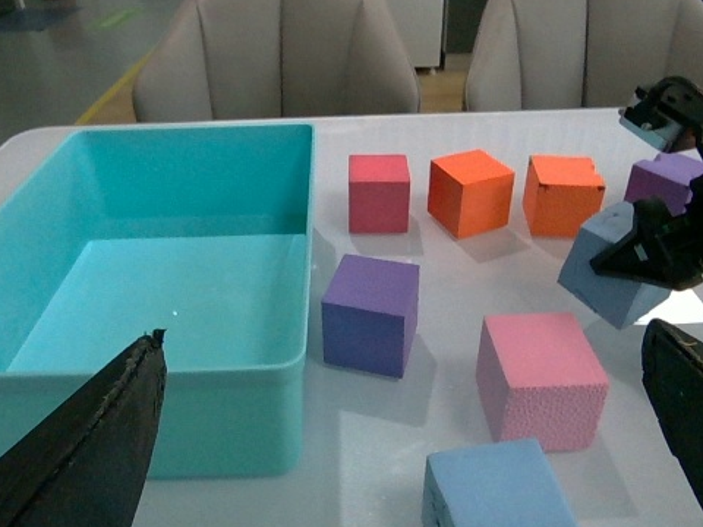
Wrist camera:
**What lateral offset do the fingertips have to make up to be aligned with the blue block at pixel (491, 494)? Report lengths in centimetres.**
6.5 cm right

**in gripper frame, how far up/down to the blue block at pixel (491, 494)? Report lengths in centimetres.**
18.5 cm down

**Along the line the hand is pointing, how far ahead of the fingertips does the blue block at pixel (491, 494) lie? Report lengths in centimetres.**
9.0 cm

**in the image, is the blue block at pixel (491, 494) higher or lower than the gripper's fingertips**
lower

